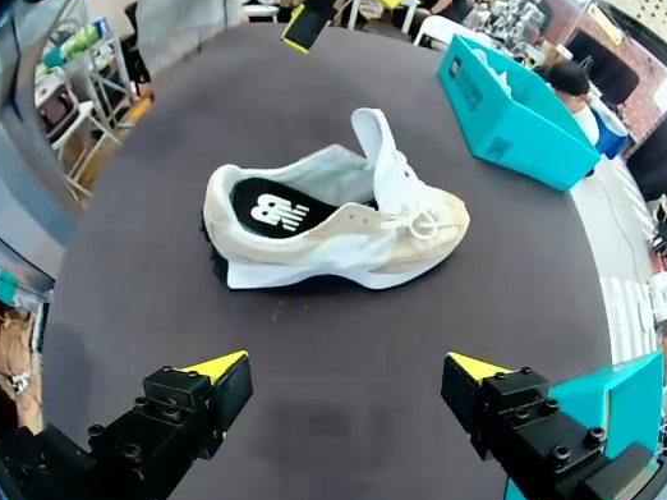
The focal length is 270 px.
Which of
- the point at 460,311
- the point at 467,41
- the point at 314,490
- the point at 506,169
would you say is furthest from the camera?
the point at 467,41

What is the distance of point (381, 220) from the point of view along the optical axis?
0.689ft

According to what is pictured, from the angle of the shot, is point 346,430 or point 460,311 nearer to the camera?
point 346,430

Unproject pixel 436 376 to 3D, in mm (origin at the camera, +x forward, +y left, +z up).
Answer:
(254, -111, -137)

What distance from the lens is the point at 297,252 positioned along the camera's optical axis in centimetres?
21.6

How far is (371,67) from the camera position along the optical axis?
536mm

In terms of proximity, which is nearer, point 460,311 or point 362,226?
point 362,226

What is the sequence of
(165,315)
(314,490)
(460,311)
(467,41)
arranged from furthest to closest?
(467,41) → (460,311) → (165,315) → (314,490)

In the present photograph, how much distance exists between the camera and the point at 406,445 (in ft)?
0.712

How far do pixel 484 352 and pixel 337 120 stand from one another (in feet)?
1.333

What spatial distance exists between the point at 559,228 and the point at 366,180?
437 mm

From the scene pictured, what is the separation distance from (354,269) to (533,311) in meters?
0.282

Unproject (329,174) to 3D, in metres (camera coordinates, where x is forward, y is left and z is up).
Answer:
(0.245, 0.005, 0.070)

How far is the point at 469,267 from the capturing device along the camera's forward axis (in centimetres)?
32.0

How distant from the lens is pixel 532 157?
0.396 m

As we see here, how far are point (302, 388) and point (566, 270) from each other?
0.475 metres

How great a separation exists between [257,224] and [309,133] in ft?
0.767

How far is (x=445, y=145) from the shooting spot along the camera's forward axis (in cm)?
42.7

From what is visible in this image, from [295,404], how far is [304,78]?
555mm

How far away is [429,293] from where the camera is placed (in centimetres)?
29.7

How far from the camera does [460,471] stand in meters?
0.202

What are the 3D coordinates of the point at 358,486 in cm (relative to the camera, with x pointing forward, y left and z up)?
(19.2, -2.1, -23.7)
